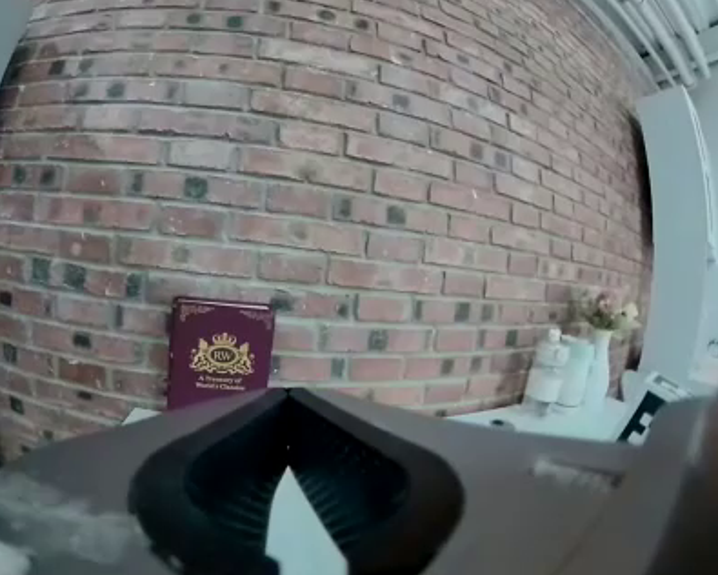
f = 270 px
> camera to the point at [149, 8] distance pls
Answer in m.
0.258 m
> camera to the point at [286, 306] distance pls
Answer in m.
0.446 m
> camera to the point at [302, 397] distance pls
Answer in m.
0.101 m
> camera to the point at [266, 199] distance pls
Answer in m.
0.411 m
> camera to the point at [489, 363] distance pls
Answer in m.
0.646 m
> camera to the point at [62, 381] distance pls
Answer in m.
0.300 m
